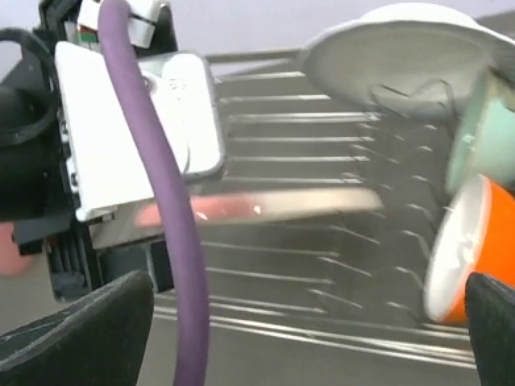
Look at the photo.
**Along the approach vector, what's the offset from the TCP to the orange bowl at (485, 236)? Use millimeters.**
Approx. 128 mm.

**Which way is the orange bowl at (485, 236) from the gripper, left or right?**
Hmm, right.

